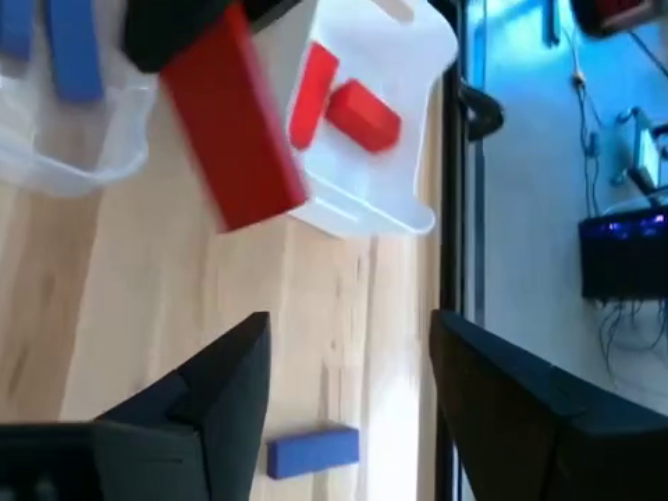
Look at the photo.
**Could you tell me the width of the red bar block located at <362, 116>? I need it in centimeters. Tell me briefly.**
Looks like 4.0 centimeters.

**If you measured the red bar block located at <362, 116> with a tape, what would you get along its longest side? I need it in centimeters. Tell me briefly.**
I'd put the red bar block located at <362, 116> at 6.7 centimeters.

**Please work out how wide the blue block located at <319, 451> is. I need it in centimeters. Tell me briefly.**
roughly 2.7 centimeters

